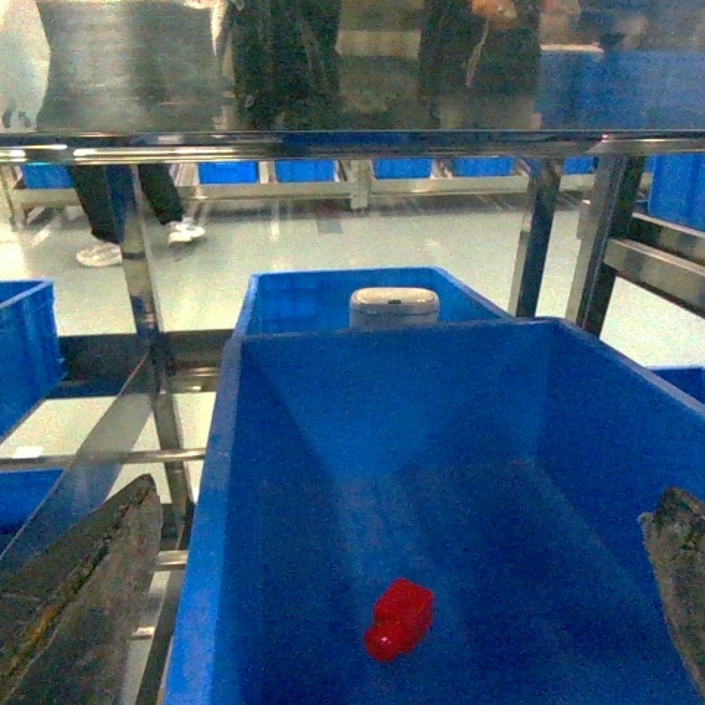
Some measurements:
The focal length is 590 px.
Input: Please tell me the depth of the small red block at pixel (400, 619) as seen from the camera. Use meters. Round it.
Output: 0.42m.
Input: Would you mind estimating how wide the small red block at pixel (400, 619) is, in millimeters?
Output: 43mm.
